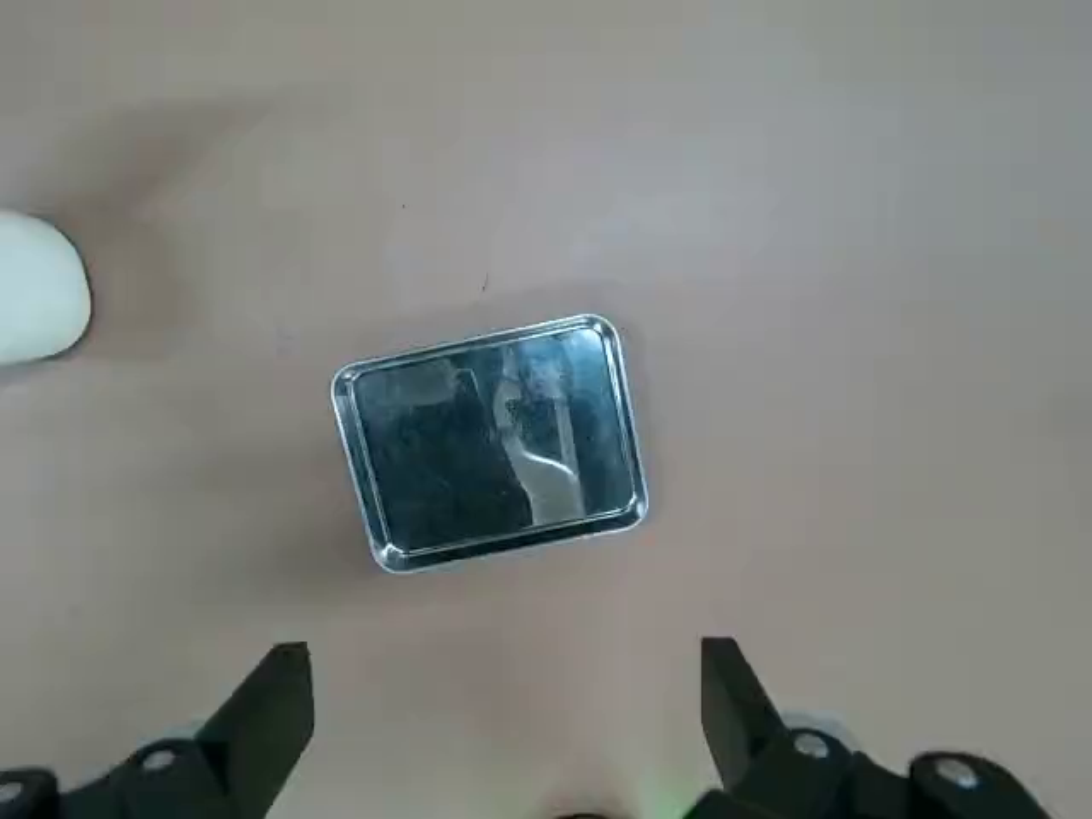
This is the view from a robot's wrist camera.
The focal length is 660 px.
The metal tray located at column 492, row 442 has a width of 27 centimetres.
The metal tray located at column 492, row 442 lies at roughly 62 centimetres from the camera.
